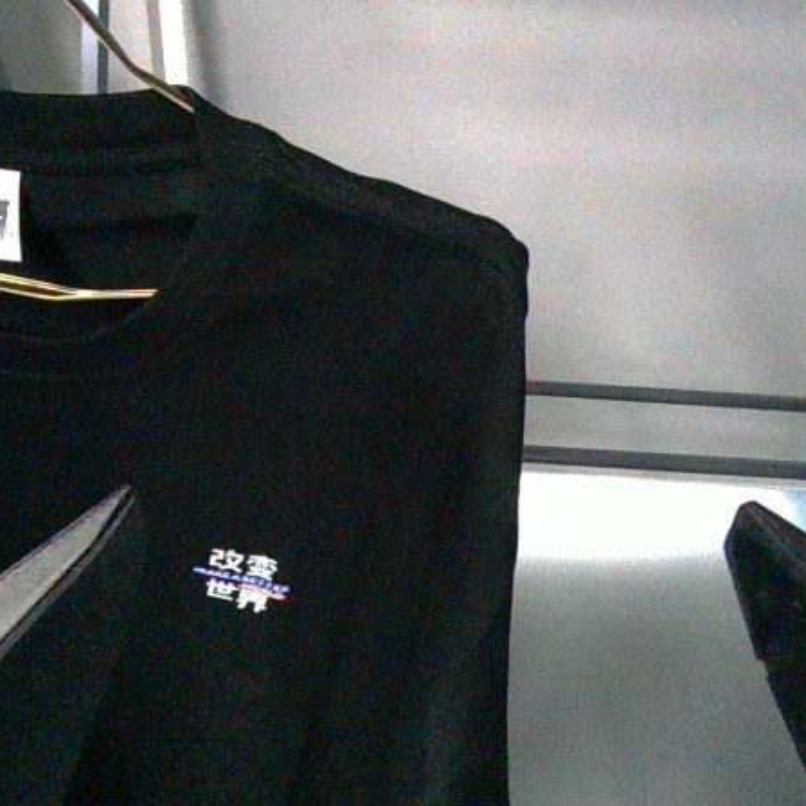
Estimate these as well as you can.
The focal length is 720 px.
[request] remaining gripper advance to the T-shirt at (306, 409)? I need it in m. Reply in plain English.
[reply] Projected onto the approach axis, the distance from the fingertips to the T-shirt at (306, 409) comes to 0.169 m.
[request] Camera view: the T-shirt at (306, 409) left or right of the gripper? Reply in plain English.
[reply] In this image, the T-shirt at (306, 409) sits on the gripper's left.
